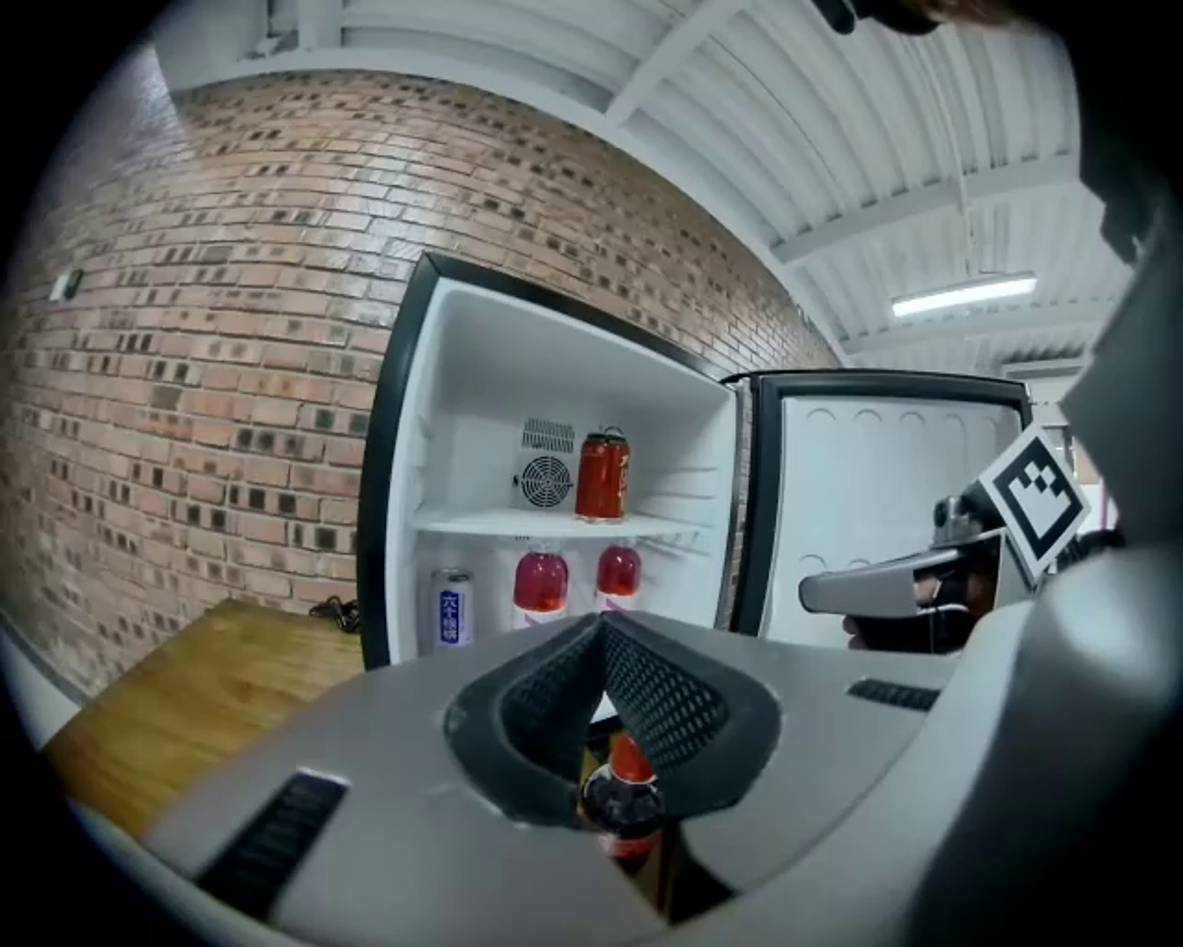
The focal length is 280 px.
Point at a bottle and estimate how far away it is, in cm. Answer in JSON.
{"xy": [540, 579], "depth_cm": 30.1}
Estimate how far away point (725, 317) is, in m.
1.04
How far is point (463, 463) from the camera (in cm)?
37.9
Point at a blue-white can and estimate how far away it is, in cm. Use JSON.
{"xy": [450, 583], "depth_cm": 26.6}
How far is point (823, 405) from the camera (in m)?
0.29
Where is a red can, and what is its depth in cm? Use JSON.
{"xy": [601, 489], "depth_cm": 34.5}
